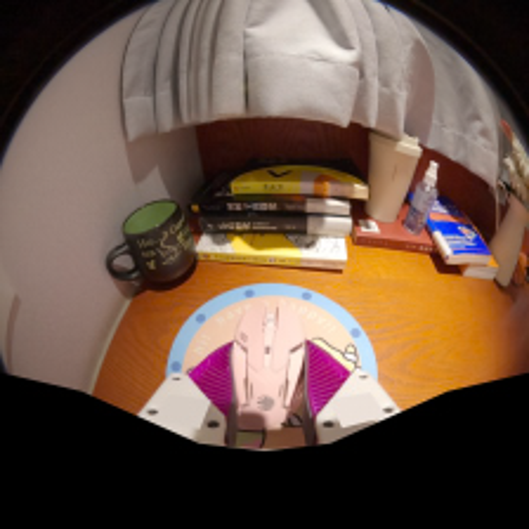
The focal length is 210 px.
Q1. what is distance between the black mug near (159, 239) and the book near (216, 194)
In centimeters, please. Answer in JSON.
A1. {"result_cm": 13.1}

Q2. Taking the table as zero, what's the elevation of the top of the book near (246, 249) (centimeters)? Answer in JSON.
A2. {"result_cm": 2.8}

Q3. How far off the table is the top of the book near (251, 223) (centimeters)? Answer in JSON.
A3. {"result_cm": 5.4}

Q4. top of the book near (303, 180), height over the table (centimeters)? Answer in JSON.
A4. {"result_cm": 9.4}

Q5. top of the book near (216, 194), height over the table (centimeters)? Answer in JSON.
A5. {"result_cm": 7.3}

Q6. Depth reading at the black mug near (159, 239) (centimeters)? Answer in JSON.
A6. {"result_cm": 21.0}

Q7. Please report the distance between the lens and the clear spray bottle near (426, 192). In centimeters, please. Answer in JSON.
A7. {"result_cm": 23.1}

